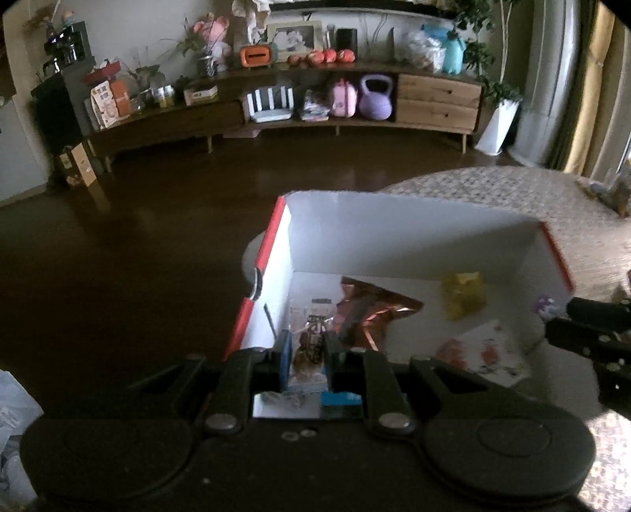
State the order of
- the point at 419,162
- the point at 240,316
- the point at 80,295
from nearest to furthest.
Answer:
the point at 240,316
the point at 80,295
the point at 419,162

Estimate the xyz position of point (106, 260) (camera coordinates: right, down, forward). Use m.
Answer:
(-0.908, -0.036, 1.095)

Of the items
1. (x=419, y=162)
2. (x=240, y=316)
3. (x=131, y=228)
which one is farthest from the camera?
(x=419, y=162)

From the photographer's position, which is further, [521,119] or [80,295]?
[521,119]

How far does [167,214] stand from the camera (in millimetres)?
1260

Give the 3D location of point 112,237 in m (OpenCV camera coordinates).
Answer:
(-0.958, -0.155, 1.199)

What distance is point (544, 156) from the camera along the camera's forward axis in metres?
1.295

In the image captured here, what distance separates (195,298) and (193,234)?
1.094 ft

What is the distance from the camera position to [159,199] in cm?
135.3

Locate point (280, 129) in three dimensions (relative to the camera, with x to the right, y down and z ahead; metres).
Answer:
(-0.186, -0.897, 1.737)

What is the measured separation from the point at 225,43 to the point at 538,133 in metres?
1.945

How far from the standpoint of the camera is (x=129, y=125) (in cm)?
141.7

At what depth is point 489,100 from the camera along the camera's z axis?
120.1 cm

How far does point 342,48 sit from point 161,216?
132.9cm

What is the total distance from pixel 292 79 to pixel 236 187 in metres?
0.730

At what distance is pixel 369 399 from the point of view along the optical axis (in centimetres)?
6.8

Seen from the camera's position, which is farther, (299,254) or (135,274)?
(135,274)

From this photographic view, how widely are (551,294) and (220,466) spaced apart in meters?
0.294

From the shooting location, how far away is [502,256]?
27.3 centimetres

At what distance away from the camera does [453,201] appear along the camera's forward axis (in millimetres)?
247

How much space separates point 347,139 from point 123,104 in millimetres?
1499

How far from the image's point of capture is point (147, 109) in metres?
1.453

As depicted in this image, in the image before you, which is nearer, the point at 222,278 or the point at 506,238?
the point at 506,238
